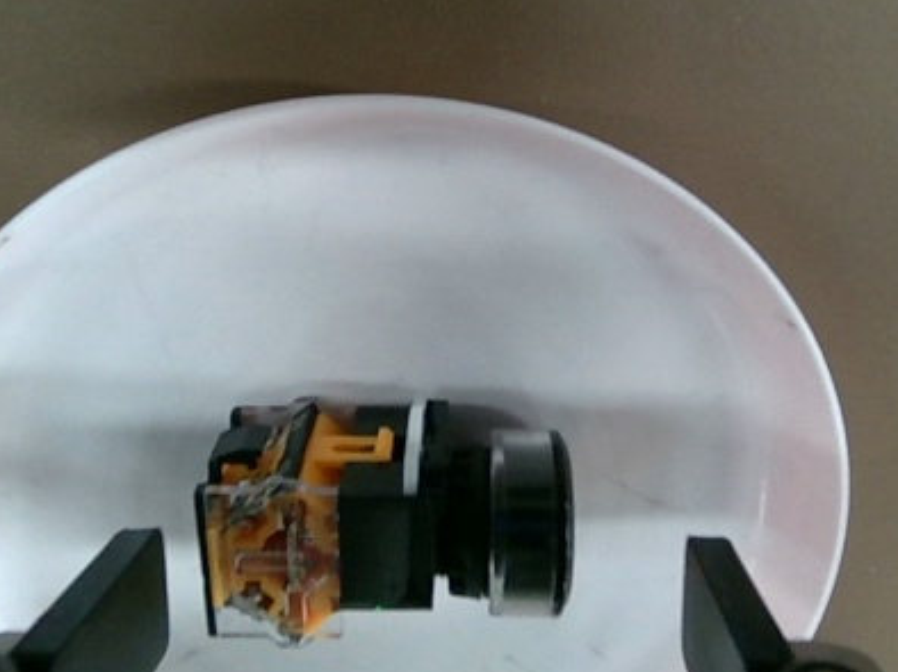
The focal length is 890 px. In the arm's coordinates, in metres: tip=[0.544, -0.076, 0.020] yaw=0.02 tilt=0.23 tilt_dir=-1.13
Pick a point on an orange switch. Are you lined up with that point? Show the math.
Orange switch: pixel (384, 513)
Spot straight below the gripper: (433, 557)
Gap right in the picture ~ -0.008 m
Gap up in the picture ~ 0.015 m
Picture right, in the arm's axes = (cos(yaw), sin(yaw)) = (cos(0.02), sin(0.02)) = (1.000, 0.020)
Picture up, in the arm's axes = (-sin(yaw), cos(yaw)) = (-0.020, 1.000)
Move = gap right * picture right + gap up * picture up = -0.008 * (1.000, 0.020) + 0.015 * (-0.020, 1.000) = (-0.008, 0.015) m
Target = tip + move = (0.544, -0.076) + (-0.008, 0.015) = (0.536, -0.061) m
Distance to move = sqrt((-0.008)**2 + 0.015**2) = 0.017 m
Lined up (within 0.02 m)? 0.017 < 0.02, so yes
